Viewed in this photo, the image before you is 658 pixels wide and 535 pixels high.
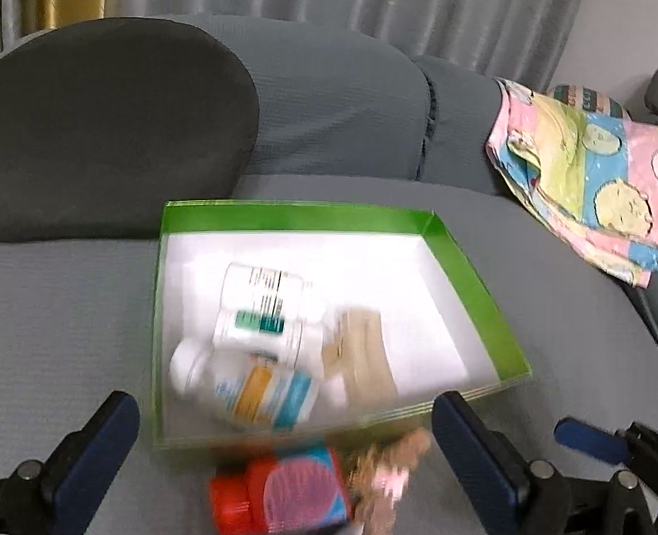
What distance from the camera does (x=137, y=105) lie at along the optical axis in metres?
0.284

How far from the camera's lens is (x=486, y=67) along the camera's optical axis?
1.033 metres

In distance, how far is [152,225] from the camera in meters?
0.309

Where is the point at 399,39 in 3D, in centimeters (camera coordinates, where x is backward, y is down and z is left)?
(-87.9, -68.3, -22.9)

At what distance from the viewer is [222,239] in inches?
12.14

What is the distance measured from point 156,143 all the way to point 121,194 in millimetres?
59

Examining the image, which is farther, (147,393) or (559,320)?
(559,320)

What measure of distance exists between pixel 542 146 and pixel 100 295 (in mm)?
826

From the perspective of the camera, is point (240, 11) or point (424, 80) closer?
point (424, 80)

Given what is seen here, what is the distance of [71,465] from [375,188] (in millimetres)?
511

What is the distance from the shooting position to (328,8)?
2.472ft

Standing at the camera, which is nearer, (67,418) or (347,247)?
(67,418)

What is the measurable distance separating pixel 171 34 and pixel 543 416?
1.937 feet

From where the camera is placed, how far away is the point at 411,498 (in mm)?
212

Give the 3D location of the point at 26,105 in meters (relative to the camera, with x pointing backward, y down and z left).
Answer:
(-0.235, -0.181, 0.307)

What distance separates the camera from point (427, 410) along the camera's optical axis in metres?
0.196

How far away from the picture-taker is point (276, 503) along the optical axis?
0.544 ft

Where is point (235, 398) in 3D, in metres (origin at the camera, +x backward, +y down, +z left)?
(-0.194, 0.078, 0.055)

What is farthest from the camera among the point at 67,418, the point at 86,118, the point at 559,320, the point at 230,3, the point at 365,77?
the point at 230,3

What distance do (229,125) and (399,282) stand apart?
235mm

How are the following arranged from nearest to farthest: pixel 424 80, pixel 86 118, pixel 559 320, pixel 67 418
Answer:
pixel 67 418 → pixel 86 118 → pixel 559 320 → pixel 424 80

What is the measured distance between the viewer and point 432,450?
0.801ft

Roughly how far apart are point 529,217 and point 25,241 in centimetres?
83.3
